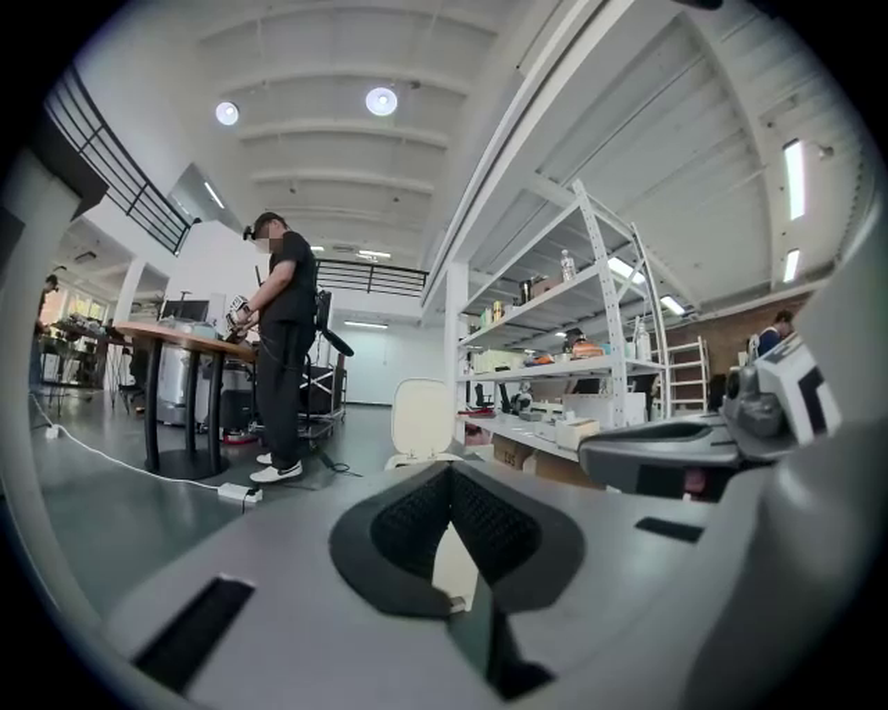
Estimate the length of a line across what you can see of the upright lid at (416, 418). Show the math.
Actual size ≈ 18.1 cm
Edges: (391, 418), (451, 418)
Size in the image = 451 − 391 = 60 px
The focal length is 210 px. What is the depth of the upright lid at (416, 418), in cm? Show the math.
Distance = focal length × actual size ÷ size in the image = 210 × 18.1 ÷ 60 = 63.4 cm
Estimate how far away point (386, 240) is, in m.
6.29
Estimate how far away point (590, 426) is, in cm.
82.9
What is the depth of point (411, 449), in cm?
57.9
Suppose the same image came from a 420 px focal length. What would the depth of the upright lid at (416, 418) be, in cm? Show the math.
Distance = focal length × actual size ÷ size in the image = 420 × 18.1 ÷ 60 = 126.7 cm
